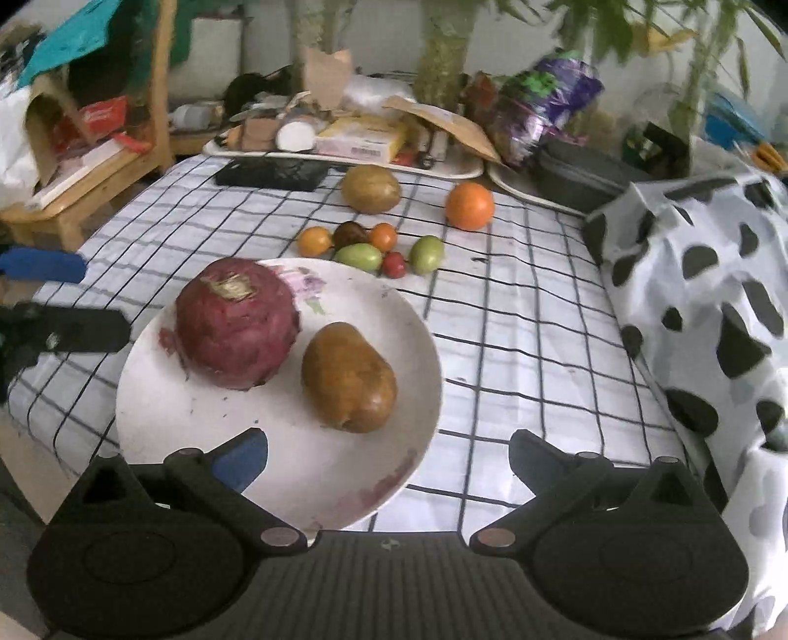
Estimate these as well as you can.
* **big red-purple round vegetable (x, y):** <237, 320>
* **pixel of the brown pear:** <350, 379>
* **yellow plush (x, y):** no yellow plush in view
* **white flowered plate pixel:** <306, 473>
